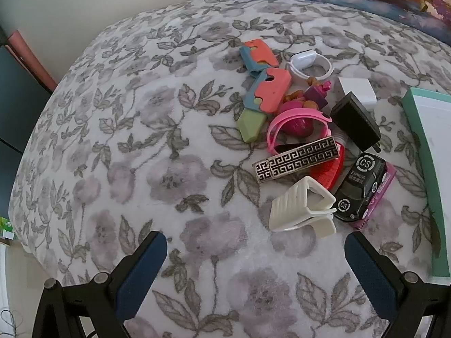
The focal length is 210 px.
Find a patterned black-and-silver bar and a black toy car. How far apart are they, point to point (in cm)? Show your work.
Patterned black-and-silver bar: at (319, 151), depth ~ 17.8 cm
Black toy car: at (362, 180), depth ~ 16.5 cm
Offset across the image ~ 4.5 cm
Depth offset = 17.8 - 16.5 = 1.3 cm
Distance = sqrt(offset across the image**2 + depth offset**2) = sqrt(4.5**2 + 1.3**2) = 4.7 cm
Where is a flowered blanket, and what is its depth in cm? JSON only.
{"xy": [137, 146], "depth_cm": 24.1}
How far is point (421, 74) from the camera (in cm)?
24.0
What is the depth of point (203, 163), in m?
0.222
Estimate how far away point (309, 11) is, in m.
0.321
